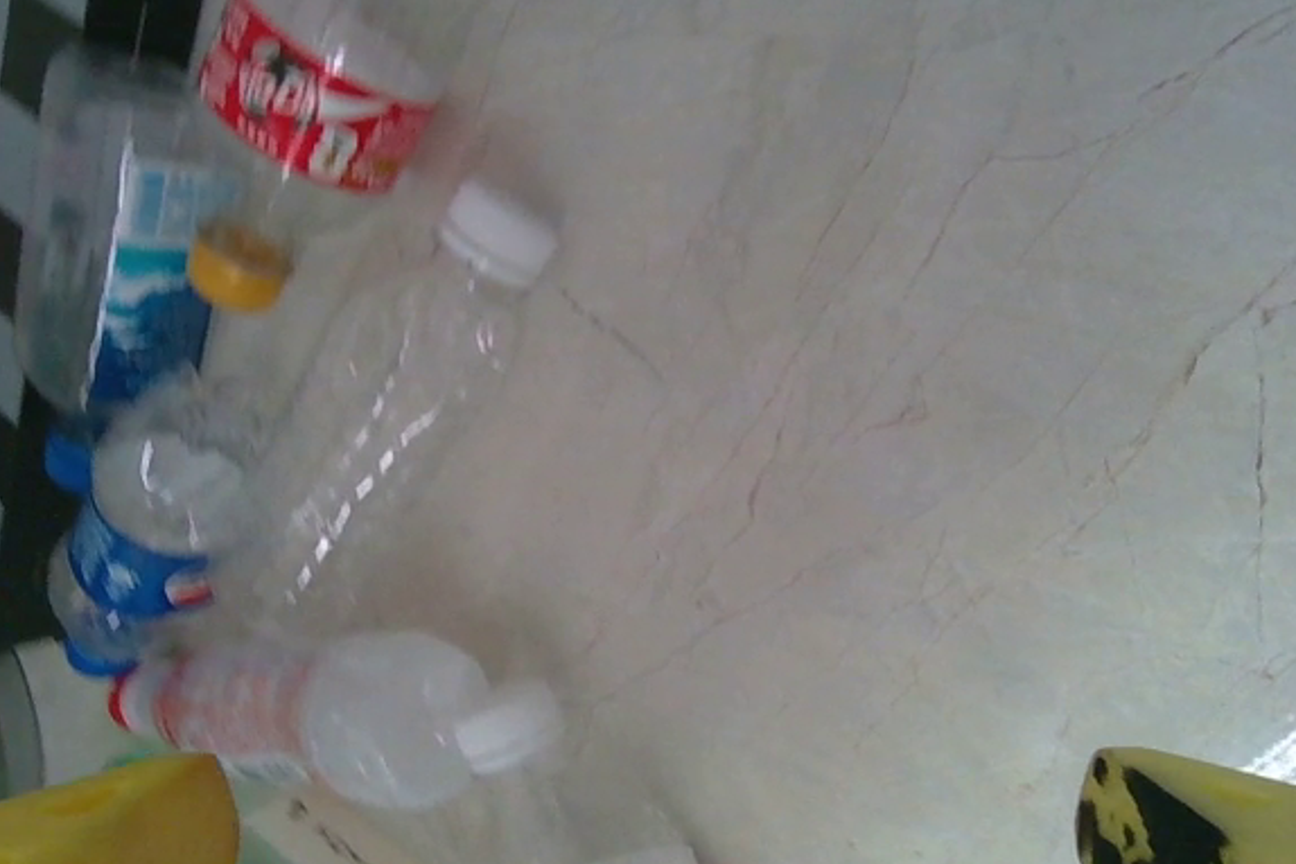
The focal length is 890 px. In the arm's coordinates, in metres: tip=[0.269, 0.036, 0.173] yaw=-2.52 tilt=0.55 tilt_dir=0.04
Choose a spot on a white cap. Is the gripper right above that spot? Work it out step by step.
White cap: at (493, 233)
Where the gripper would land: (931, 502)
Offset right in the image ≈ -0.115 m
Offset up in the image ≈ 0.074 m
Image right, in the arm's axes = (cos(yaw), sin(yaw)) = (cos(-2.52), sin(-2.52)) = (-0.813, -0.582)
Image up, in the arm's axes = (-sin(yaw), cos(yaw)) = (0.582, -0.813)
Move = offset right · image right + offset up · image up = -0.115 · (-0.813, -0.582) + 0.074 · (0.582, -0.813) = (0.137, 0.007) m
Target = tip + move = (0.269, 0.036) + (0.137, 0.007) = (0.406, 0.043) m
Distance to move = √(0.137² + 0.007²) = 0.137 m
Lined up (within 0.02 m)? 0.137 ≥ 0.02, so no
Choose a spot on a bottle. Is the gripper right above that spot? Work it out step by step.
Bottle: at (346, 21)
Where the gripper would land: (931, 502)
Offset right in the image ≈ -0.145 m
Offset up in the image ≈ 0.129 m
Image right, in the arm's axes = (cos(yaw), sin(yaw)) = (cos(-2.52), sin(-2.52)) = (-0.813, -0.582)
Image up, in the arm's axes = (-sin(yaw), cos(yaw)) = (0.582, -0.813)
Move = offset right · image right + offset up · image up = -0.145 · (-0.813, -0.582) + 0.129 · (0.582, -0.813) = (0.193, -0.020) m
Target = tip + move = (0.269, 0.036) + (0.193, -0.020) = (0.462, 0.016) m
Distance to move = √(0.193² + (-0.020)²) = 0.194 m
Lined up (within 0.02 m)? 0.194 ≥ 0.02, so no
